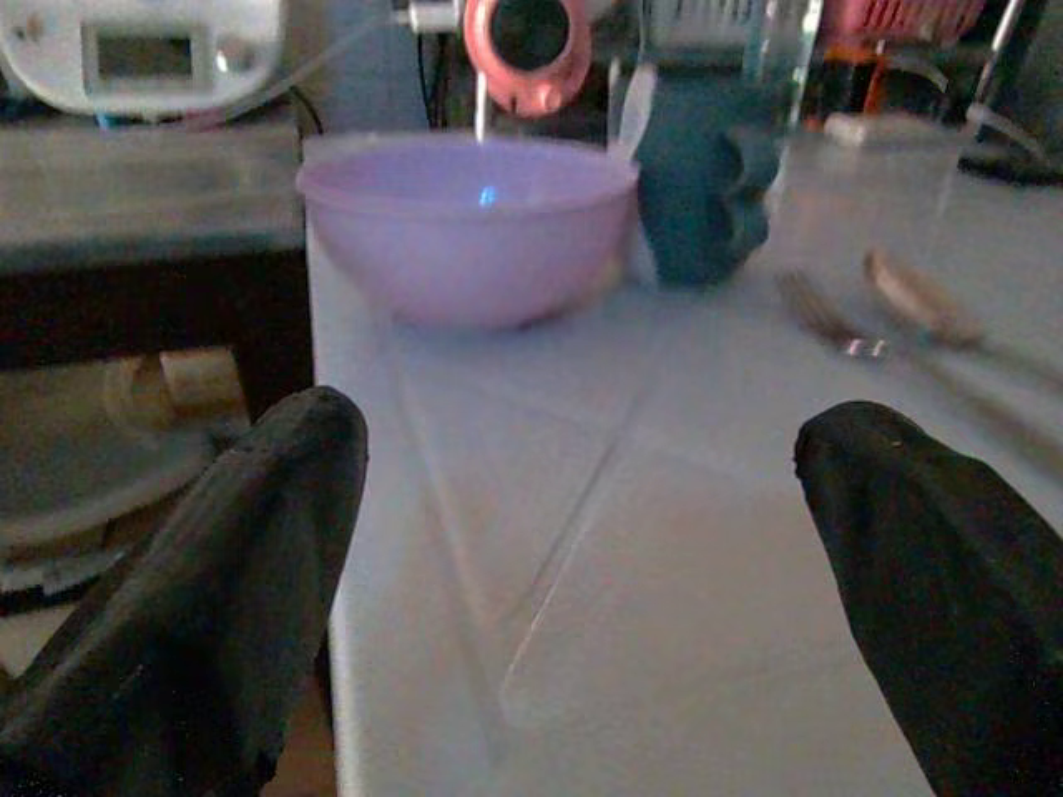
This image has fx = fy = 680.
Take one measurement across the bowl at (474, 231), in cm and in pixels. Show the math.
Physical size ≈ 12.4 cm
Endpoints: (310, 221), (622, 240)
Apparent size = √((622 − 310)² + (240 − 221)²) = 313 px
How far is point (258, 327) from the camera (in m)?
0.475
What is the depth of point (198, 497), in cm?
6.8
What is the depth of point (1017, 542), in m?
0.065
